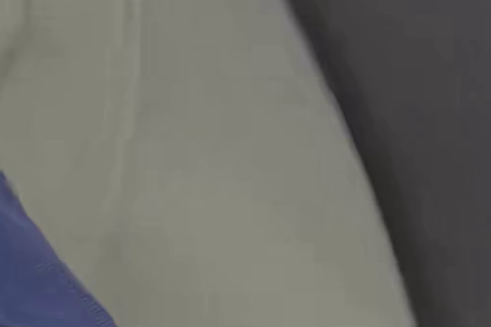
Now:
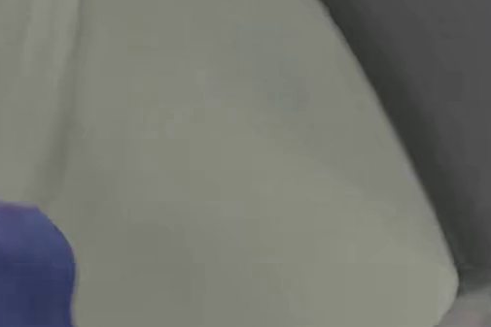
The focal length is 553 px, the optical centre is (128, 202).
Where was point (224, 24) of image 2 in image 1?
[254, 142]
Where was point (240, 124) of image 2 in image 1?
[255, 242]
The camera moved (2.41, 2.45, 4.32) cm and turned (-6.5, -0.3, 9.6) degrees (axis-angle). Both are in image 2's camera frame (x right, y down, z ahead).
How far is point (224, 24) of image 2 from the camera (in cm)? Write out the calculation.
Same point in image 1: (254, 142)
Lens distortion: too large to triangulate
Depth ≈ 51.4 cm
